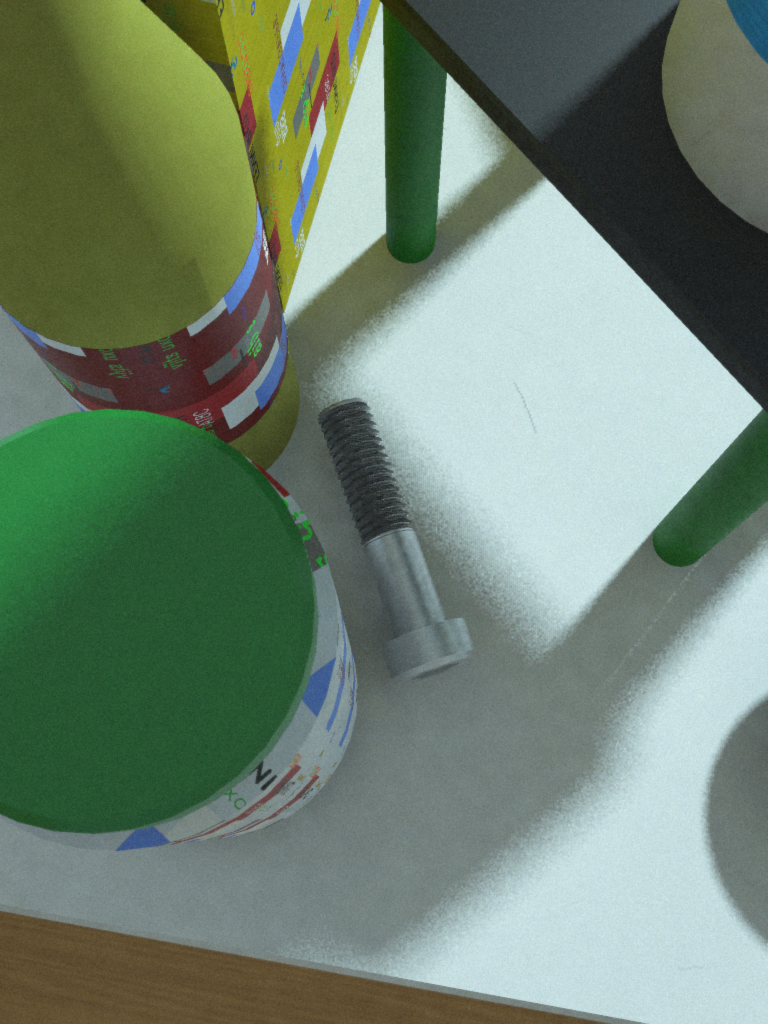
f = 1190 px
The distance between the lens and the jar seen at (160, 637) is 8 inches.
The distance between the lens and the bolt seen at (392, 550) is 13 inches.
The distance between the lens and pixel (439, 22) is 10 inches.
The distance between the lens and pixel (185, 542) is 8 inches.
The distance between the lens and pixel (463, 110) is 15 inches.
